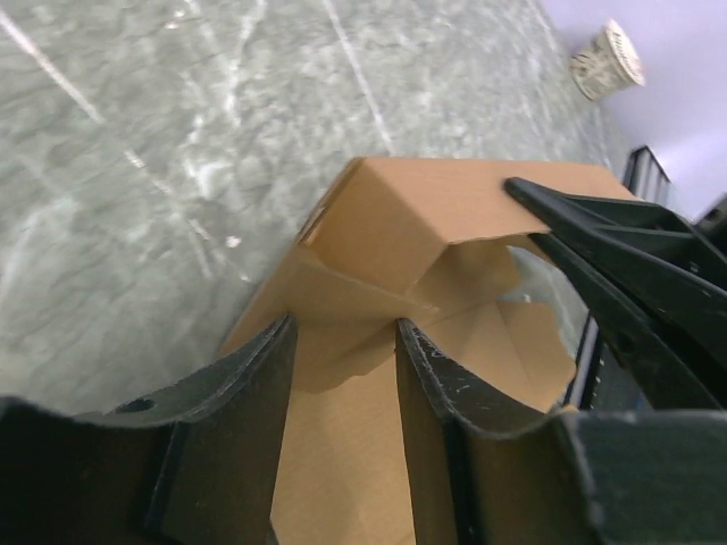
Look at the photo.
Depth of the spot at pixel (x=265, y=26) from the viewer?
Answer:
Approx. 27.1 cm.
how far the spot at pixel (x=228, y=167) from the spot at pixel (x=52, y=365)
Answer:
Approx. 11.9 cm.
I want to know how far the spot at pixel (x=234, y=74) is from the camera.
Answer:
Approx. 24.7 cm.
